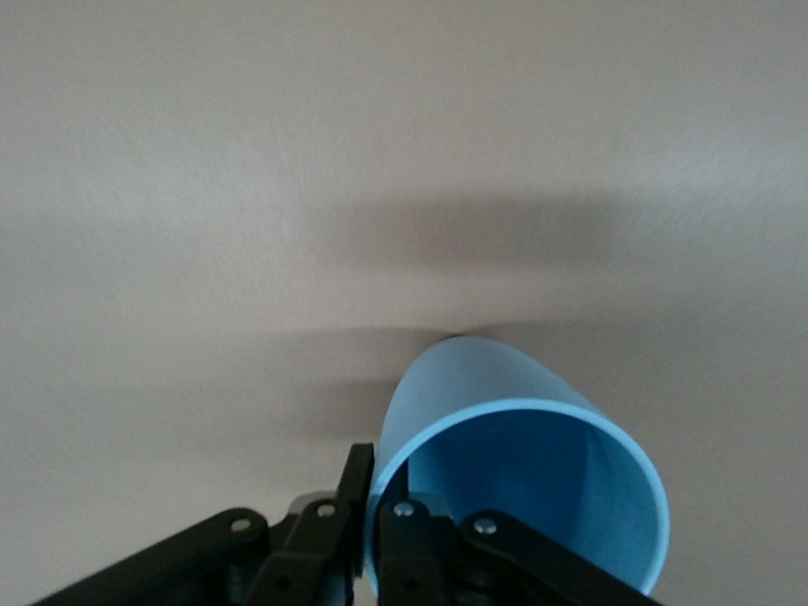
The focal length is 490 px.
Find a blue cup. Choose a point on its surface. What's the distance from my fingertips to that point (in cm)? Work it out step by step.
Where the fingertips would meet: pixel (377, 493), depth ≈ 16.4 cm
Blue cup: pixel (530, 474), depth ≈ 19.5 cm
Ahead = object depth - fingertip depth = 19.5 - 16.4 = 3.1 cm
Right of the fingertips ≈ 5.9 cm
Down from the fingertips ≈ 0.4 cm
Distance = √(ahead² + right² + down²) = √(3.1² + 5.9² + 0.4²) = 6.7 cm
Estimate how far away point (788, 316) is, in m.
0.230
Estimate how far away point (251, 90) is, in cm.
20.3
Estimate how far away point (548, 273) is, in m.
0.222
